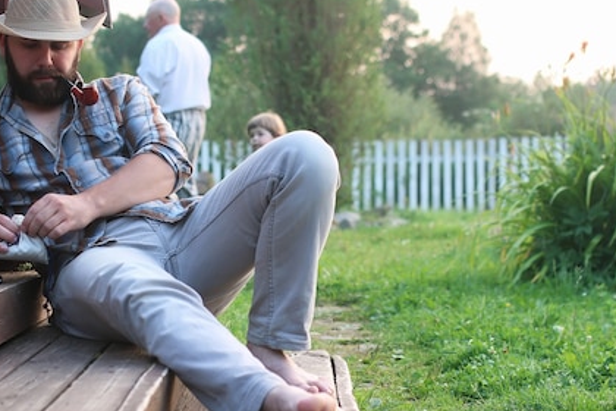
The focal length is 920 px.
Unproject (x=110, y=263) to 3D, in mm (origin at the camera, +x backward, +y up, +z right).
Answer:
(-2134, -135, -461)

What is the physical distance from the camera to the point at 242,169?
2243mm

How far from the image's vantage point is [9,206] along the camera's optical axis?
254 centimetres

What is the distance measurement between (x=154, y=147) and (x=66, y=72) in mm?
329

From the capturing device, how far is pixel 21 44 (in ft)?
8.20

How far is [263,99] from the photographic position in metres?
12.5

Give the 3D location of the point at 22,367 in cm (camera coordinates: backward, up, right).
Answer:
(-205, -37, -64)

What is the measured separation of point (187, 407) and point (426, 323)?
1.93m

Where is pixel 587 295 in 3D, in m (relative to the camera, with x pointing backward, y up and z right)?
(-4.55, -0.44, 1.37)

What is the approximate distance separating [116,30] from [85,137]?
35058 mm

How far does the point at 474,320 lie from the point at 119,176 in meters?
1.95

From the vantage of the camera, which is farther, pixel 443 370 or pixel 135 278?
pixel 443 370

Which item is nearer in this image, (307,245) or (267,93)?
(307,245)

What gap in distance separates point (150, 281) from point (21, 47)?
88 centimetres

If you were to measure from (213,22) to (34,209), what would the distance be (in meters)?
35.1

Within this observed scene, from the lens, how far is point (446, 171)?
14.3 m

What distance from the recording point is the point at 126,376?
1.92 m

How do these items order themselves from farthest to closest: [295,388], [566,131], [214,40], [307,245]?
[214,40] → [566,131] → [307,245] → [295,388]

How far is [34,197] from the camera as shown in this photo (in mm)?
2515

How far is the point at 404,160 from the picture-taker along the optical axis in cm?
1433

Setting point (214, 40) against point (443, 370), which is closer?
point (443, 370)

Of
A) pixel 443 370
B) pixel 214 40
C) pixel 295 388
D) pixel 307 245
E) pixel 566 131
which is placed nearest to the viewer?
pixel 295 388

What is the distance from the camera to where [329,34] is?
40.0 feet
